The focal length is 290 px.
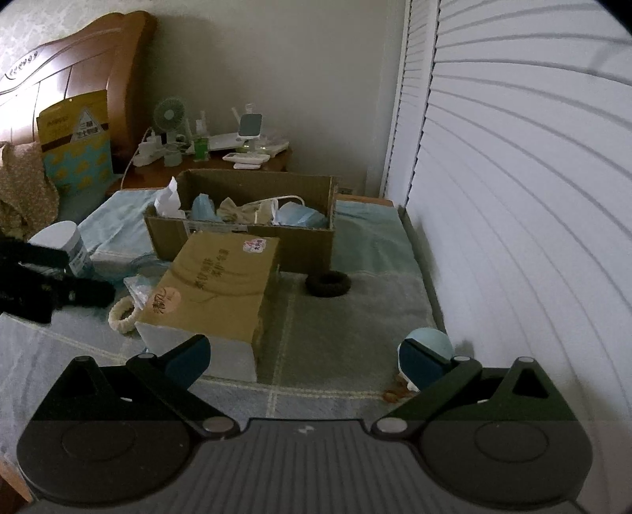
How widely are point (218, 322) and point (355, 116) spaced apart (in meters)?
0.898

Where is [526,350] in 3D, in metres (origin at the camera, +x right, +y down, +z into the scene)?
(0.146, 0.054, 0.151)

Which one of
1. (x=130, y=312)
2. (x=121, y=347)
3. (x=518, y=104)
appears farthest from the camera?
(x=130, y=312)

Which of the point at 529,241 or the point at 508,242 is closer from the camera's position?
the point at 529,241

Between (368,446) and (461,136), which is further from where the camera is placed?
(461,136)

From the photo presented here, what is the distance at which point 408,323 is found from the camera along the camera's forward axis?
0.276 metres

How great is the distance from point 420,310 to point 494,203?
0.438 feet

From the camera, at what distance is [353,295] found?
0.303 meters

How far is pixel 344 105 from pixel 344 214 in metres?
0.617

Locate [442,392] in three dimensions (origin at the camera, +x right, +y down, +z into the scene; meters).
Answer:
(0.036, 0.033, 0.068)

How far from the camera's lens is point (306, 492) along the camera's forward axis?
0.038 m

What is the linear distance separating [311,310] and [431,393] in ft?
0.723

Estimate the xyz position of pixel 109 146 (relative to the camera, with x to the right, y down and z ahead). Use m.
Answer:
(-0.653, -0.408, 0.750)

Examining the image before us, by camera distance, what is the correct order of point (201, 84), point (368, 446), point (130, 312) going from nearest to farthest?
1. point (368, 446)
2. point (130, 312)
3. point (201, 84)

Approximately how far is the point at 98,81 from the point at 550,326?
1251 mm

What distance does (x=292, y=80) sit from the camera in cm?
82.4

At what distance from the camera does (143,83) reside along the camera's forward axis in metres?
0.775

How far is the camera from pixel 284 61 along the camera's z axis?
2.574ft

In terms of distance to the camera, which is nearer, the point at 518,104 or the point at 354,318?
the point at 518,104

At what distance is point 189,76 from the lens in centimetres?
81.6

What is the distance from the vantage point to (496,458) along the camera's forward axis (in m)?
0.040

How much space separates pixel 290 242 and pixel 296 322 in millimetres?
84

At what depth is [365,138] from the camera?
3.017ft
